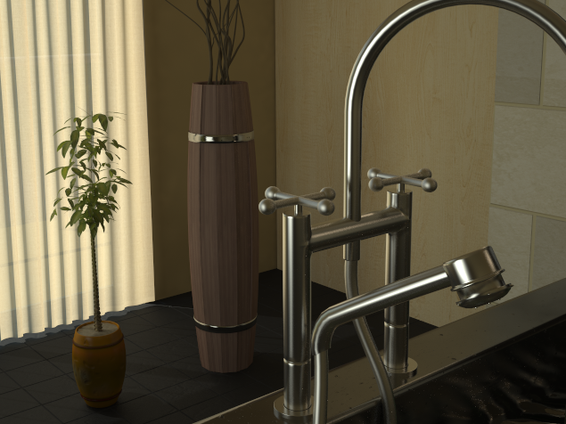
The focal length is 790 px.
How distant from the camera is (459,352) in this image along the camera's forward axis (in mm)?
1042

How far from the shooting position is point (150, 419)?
7.83 ft

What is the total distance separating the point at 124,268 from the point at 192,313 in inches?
13.1

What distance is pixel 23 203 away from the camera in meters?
2.87

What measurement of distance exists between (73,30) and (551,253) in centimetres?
182

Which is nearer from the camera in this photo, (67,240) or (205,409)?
(205,409)

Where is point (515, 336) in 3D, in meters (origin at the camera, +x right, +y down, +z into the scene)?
(0.32, 0.17, 1.09)

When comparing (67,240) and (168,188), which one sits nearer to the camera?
(67,240)

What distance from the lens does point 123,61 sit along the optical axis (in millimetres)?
3040

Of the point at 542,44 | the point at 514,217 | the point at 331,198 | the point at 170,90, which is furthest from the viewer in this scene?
the point at 170,90

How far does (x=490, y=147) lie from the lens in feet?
9.11

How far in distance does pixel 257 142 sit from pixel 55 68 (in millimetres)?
1053

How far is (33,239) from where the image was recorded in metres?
2.91

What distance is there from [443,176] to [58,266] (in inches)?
59.0

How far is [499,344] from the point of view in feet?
3.50

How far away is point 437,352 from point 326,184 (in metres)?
2.42

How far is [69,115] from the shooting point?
2.94 m

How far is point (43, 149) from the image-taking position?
288cm

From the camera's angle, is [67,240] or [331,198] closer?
[331,198]

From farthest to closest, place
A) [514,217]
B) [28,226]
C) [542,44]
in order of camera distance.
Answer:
1. [28,226]
2. [514,217]
3. [542,44]

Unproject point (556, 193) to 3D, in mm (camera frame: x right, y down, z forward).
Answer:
(769, -52, 2249)

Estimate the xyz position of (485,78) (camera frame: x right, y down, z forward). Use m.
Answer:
(0.70, -0.46, 2.74)

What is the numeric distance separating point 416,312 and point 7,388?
5.11 feet
